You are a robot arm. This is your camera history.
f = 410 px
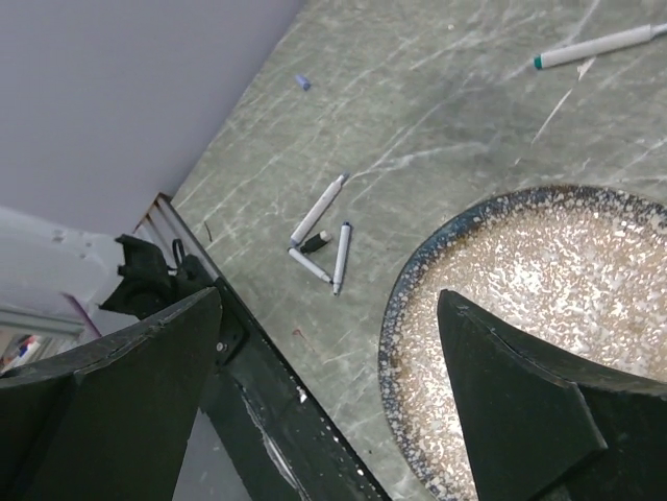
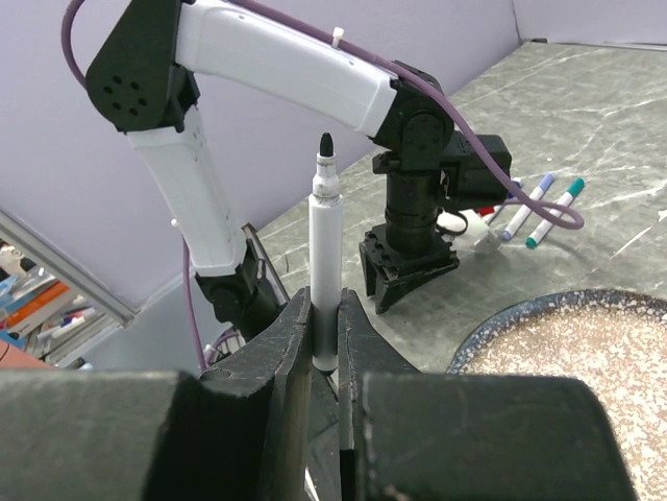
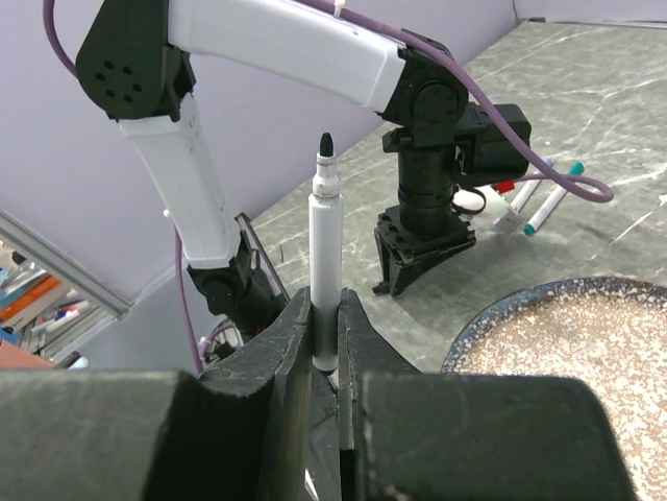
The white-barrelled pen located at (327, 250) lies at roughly 0.115 metres from the camera.
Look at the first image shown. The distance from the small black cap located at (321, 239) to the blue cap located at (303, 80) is 0.283 metres.
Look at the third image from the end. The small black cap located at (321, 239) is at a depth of 0.481 metres.
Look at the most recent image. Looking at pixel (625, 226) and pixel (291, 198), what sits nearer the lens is pixel (625, 226).
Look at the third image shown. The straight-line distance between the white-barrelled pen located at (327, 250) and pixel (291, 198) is 0.696 metres.
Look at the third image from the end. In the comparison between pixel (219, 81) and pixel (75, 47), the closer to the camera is pixel (75, 47).
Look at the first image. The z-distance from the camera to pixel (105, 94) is 0.625 metres.
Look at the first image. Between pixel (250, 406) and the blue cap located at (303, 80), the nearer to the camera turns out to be pixel (250, 406).
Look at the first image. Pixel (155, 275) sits 0.472 metres from the camera.
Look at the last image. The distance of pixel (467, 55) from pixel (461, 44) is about 0.032 metres.
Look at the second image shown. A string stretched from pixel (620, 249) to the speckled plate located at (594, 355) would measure 0.142 metres.
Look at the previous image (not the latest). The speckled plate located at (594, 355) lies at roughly 0.377 metres from the camera.
